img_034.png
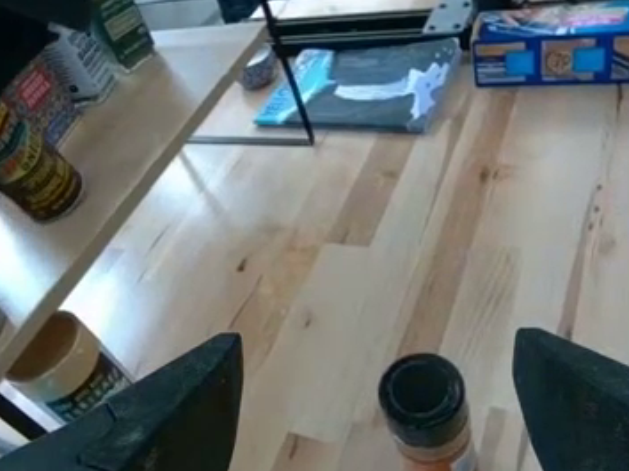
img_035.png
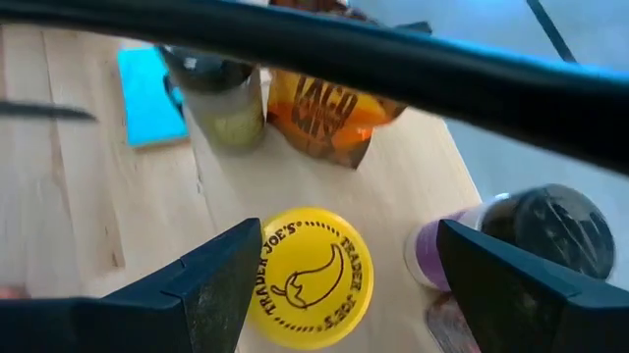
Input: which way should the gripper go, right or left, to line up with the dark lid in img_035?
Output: Left.
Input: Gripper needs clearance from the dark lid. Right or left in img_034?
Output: Left.
